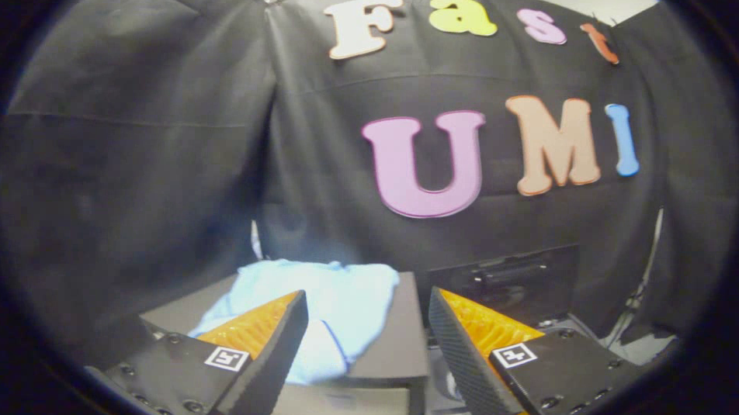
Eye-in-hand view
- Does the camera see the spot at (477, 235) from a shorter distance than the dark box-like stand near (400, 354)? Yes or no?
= no
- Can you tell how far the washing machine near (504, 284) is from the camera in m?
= 0.433
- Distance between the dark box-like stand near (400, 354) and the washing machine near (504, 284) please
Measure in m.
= 0.325
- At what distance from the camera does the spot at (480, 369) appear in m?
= 0.065
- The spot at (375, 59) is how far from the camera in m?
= 0.652
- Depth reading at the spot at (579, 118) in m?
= 0.549
